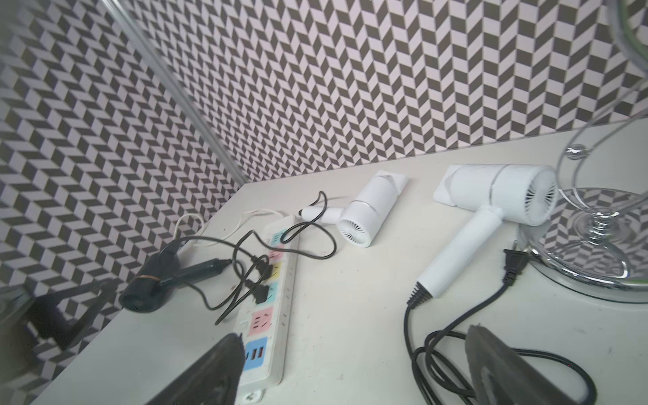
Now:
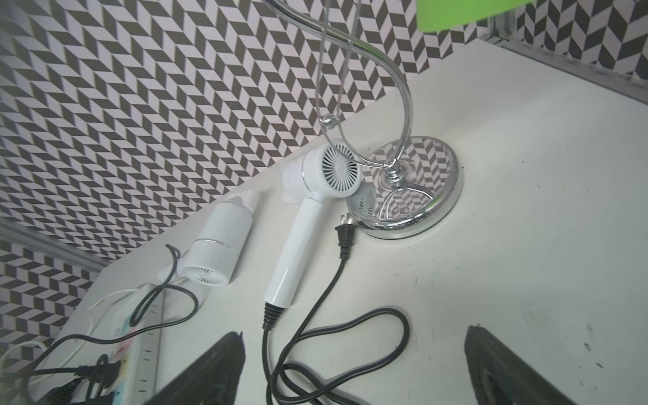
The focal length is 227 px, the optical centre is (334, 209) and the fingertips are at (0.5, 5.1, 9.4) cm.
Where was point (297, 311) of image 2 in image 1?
[441, 305]
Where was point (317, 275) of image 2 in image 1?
[466, 284]
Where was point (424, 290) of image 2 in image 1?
[622, 365]
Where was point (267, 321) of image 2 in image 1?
[413, 300]
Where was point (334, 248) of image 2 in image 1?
[495, 268]
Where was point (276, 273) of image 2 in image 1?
[437, 264]
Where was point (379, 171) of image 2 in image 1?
[583, 216]
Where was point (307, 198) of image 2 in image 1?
[488, 211]
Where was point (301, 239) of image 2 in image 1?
[469, 246]
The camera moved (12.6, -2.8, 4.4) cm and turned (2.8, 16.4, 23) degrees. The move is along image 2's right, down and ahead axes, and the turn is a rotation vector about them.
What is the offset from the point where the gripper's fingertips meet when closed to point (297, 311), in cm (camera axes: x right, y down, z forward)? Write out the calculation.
In image 1: (441, 305)
Lens distortion: small
Without the rotation = (441, 305) rotated by (-2.8, -16.4, -23) degrees = (399, 274)
Disparity in x = 399 - 297 = 102 px
Pixels from centre = 399 - 334 = 65 px
Depth = (focal length * move right - pixels from centre * move ahead) / disparity = (227 * 12.6 - 65 * 4.4) / 102 = (2860.2 - 286) / 102 = 2574.2 / 102 = 25.2 cm
Right of the camera ~ -4.2 cm
Down from the camera ~ 10.6 cm
Offset = (right, down, depth) - fingertips = (-4.2, 10.6, 25.2) - (0.5, 5.1, 9.4) = (-4.7, 5.5, 15.8) cm
Between the fingers? no
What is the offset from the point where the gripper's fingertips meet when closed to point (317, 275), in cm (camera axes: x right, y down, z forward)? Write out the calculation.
In image 1: (466, 284)
Lens distortion: small
Without the rotation = (466, 284) rotated by (-2.8, -16.4, -23) degrees = (410, 247)
Disparity in x = 410 - 317 = 93 px
Pixels from centre = 410 - 334 = 76 px
Depth = (focal length * move right - pixels from centre * move ahead) / disparity = (227 * 12.6 - 76 * 4.4) / 93 = (2860.2 - 334.4) / 93 = 2525.8 / 93 = 27.2 cm
Right of the camera ~ -2.1 cm
Down from the camera ~ 7.5 cm
Offset = (right, down, depth) - fingertips = (-2.1, 7.5, 27.2) - (0.5, 5.1, 9.4) = (-2.6, 2.4, 17.8) cm
Between the fingers? no
